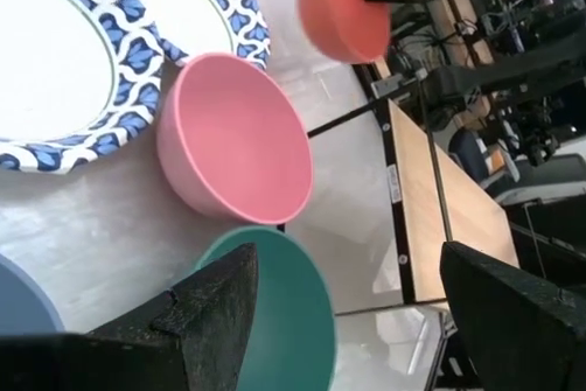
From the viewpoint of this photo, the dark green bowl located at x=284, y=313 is fourteen inches away.
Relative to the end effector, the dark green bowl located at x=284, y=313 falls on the left.
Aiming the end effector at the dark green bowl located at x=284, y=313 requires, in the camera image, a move down.
